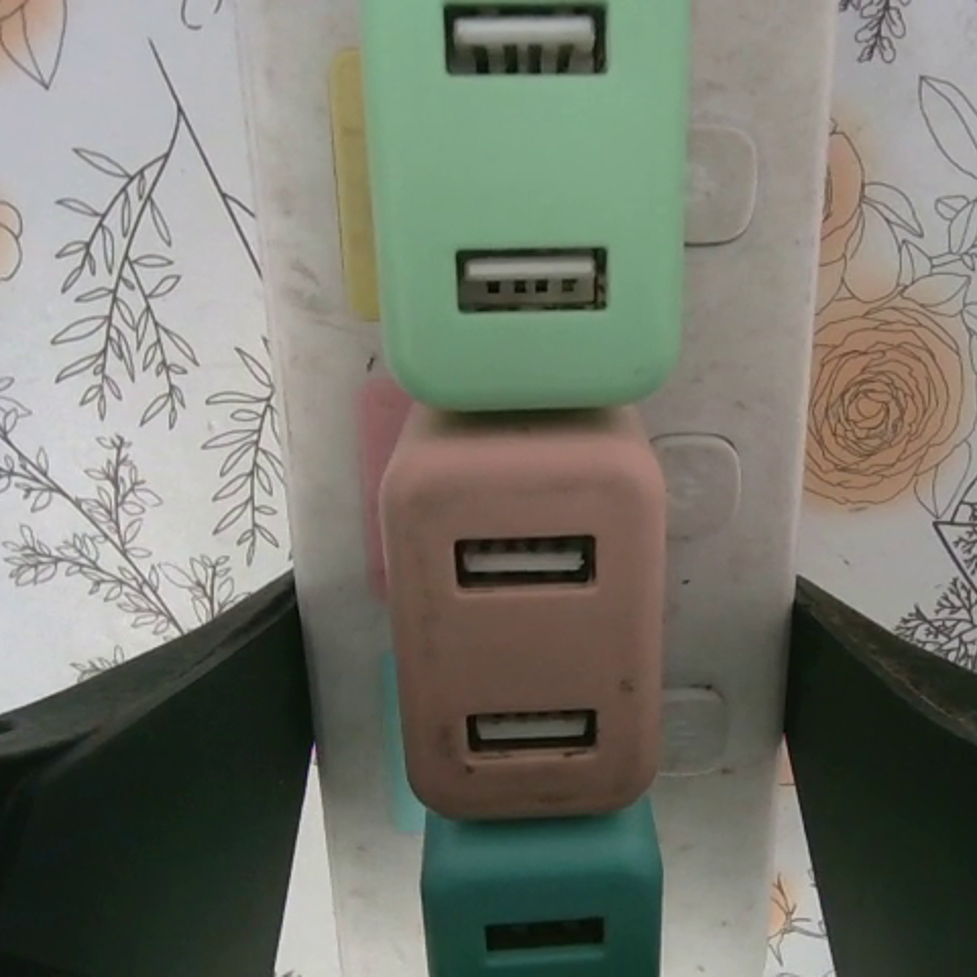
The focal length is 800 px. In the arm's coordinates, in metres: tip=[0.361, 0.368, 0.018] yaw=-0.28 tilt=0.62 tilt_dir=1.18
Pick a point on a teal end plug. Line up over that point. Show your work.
Teal end plug: pixel (526, 896)
Going straight down, the gripper lands at: (554, 588)
Error right in the picture ≈ -0.008 m
Error up in the picture ≈ -0.014 m
Picture right, in the arm's axes = (cos(yaw), sin(yaw)) = (cos(-0.28), sin(-0.28)) = (0.961, -0.276)
Picture up, in the arm's axes = (-sin(yaw), cos(yaw)) = (0.276, 0.961)
Move = error right × picture right + error up × picture up = -0.008 × (0.961, -0.276) + (-0.014) × (0.276, 0.961) = (-0.012, -0.011) m
Target = tip + move = (0.361, 0.368) + (-0.012, -0.011) = (0.349, 0.357) m
Distance to move = √((-0.012)² + (-0.011)²) = 0.016 m
Lined up already (within 0.02 m)? 0.016 < 0.02, so yes
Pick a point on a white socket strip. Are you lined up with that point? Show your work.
White socket strip: pixel (725, 422)
Going straight down, the gripper lands at: (554, 588)
Error right in the picture ≈ 0.022 m
Error up in the picture ≈ 0.036 m
Picture right, in the arm's axes = (cos(yaw), sin(yaw)) = (cos(-0.28), sin(-0.28)) = (0.961, -0.276)
Picture up, in the arm's axes = (-sin(yaw), cos(yaw)) = (0.276, 0.961)
Move = error right × picture right + error up × picture up = 0.022 × (0.961, -0.276) + 0.036 × (0.276, 0.961) = (0.031, 0.029) m
Target = tip + move = (0.361, 0.368) + (0.031, 0.029) = (0.392, 0.397) m
Distance to move = √(0.031² + 0.029²) = 0.042 m
Lined up (within 0.02 m)? 0.042 ≥ 0.02, so no
